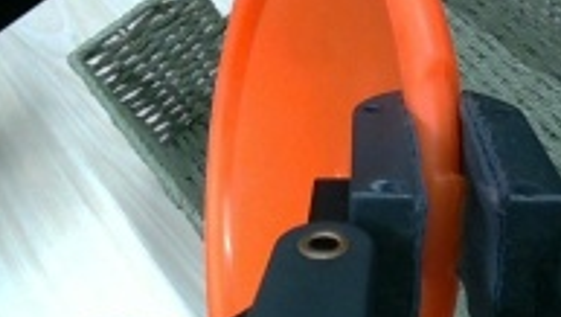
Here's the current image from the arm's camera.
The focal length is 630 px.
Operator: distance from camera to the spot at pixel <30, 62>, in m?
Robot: 0.571 meters
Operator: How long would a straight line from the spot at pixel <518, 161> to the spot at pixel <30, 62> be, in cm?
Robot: 55.5 centimeters
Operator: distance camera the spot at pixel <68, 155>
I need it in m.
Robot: 0.505 meters
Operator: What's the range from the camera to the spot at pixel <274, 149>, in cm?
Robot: 24.4 centimeters
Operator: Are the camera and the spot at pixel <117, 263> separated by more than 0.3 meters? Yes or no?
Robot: yes
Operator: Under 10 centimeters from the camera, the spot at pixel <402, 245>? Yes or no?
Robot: yes
